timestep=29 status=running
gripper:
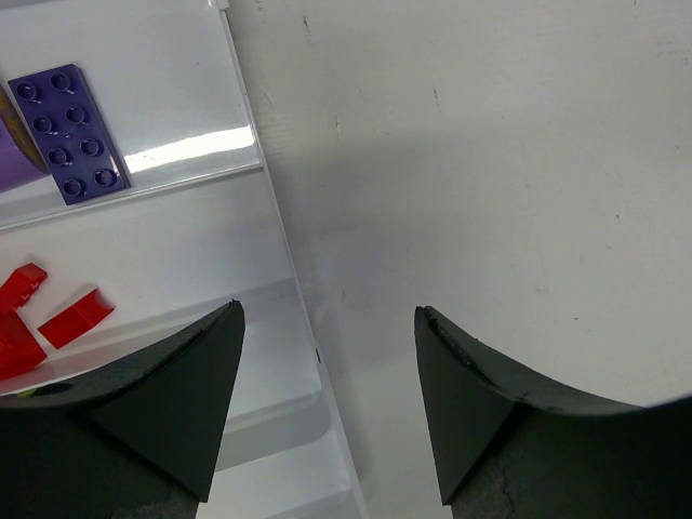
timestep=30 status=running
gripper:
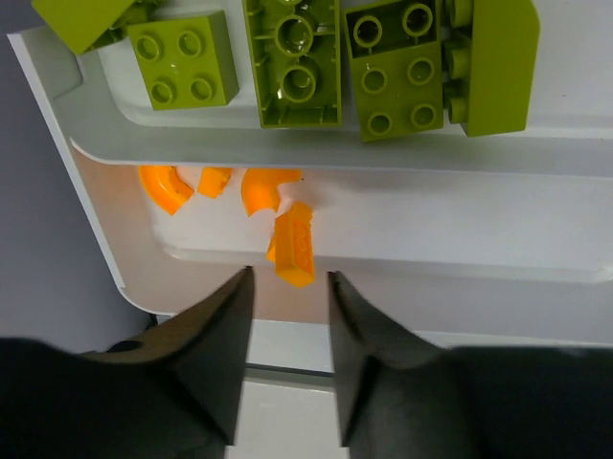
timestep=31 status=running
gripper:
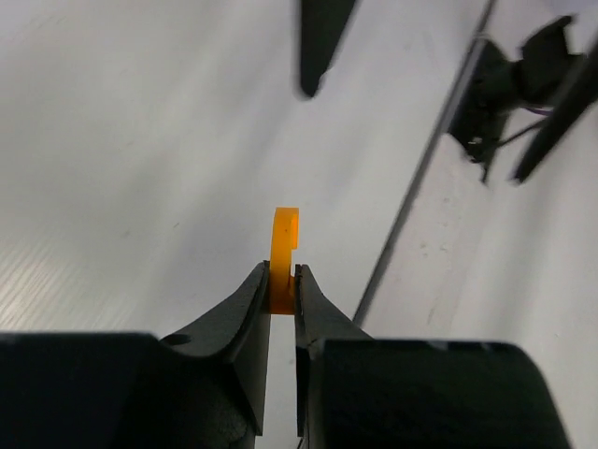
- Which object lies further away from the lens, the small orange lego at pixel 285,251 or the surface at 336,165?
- the surface at 336,165
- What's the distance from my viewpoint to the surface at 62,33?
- 287 millimeters
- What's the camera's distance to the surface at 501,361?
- 32 millimeters
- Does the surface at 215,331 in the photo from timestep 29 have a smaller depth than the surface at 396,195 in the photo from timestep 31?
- yep
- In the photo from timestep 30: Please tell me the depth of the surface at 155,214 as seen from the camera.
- 211 millimeters
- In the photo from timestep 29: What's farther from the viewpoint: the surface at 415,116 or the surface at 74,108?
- the surface at 415,116
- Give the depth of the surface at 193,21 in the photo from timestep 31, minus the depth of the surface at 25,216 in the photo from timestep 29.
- 113 millimeters
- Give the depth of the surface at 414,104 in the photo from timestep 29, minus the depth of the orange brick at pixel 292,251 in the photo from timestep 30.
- 87 millimeters
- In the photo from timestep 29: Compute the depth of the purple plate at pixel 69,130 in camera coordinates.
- 211 millimeters
